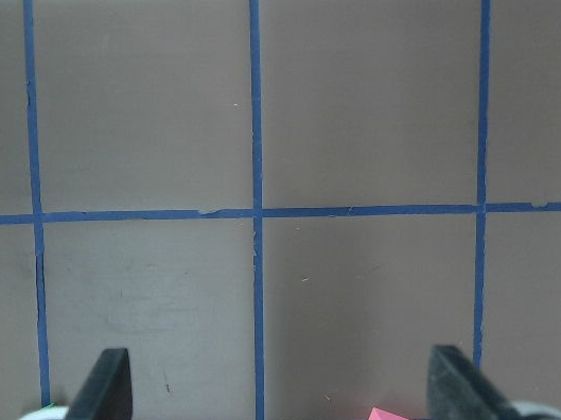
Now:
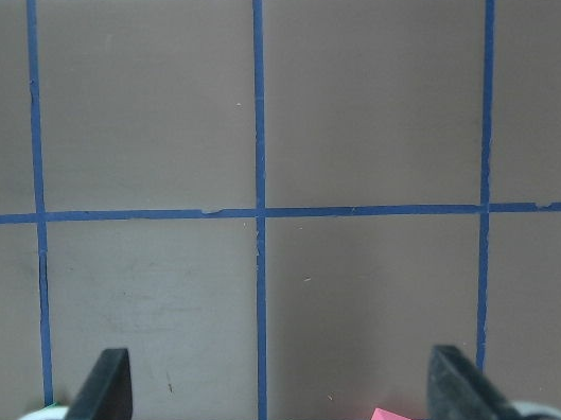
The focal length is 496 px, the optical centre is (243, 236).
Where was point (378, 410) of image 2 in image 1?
[375, 410]
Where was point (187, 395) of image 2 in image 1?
[184, 395]
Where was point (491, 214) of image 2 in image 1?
[488, 214]
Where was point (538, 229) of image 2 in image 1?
[534, 229]
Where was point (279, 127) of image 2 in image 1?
[276, 128]
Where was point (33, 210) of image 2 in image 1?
[30, 211]
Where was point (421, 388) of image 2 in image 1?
[418, 388]
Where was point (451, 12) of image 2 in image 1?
[447, 12]
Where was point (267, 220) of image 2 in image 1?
[264, 220]
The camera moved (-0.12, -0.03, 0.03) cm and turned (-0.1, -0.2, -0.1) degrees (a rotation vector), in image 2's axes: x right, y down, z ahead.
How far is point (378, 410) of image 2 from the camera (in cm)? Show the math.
In image 1: (375, 410)
Lens distortion: small
With the camera's turn undone = (375, 410) rotated by (0.1, 0.2, 0.1) degrees = (376, 409)
Disparity in x = 376 - 378 = -2 px, too small to triangulate
Depth by eye ~ 54.0 cm
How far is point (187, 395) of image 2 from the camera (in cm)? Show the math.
In image 1: (184, 395)
Lens distortion: small
With the camera's turn undone = (184, 395) rotated by (0.1, 0.2, 0.1) degrees = (186, 394)
Disparity in x = 186 - 187 = -1 px, too small to triangulate
Depth by eye ~ 54.8 cm
